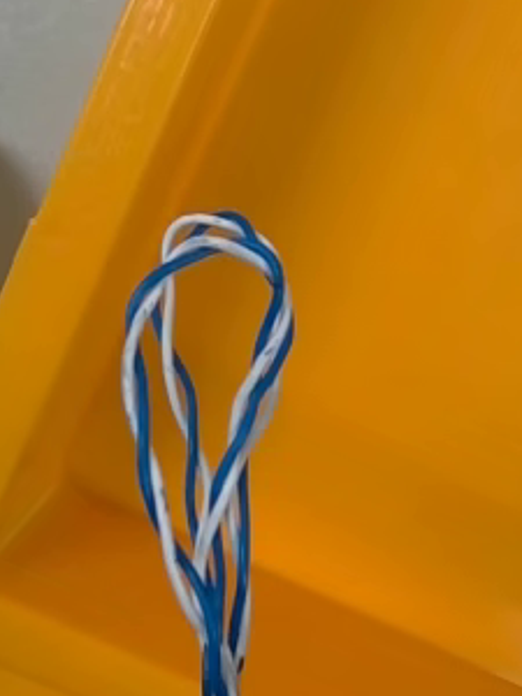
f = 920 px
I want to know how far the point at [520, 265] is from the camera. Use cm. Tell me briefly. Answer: Measured from the camera, the point at [520, 265] is 24.3 centimeters away.
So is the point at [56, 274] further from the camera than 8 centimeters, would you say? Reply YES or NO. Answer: YES.
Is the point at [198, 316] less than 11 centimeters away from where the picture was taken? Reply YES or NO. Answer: NO.
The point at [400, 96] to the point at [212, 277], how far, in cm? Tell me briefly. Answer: The point at [400, 96] and the point at [212, 277] are 6.6 centimeters apart.
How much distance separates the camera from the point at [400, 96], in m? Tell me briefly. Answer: The camera sees the point at [400, 96] at a depth of 0.236 meters.
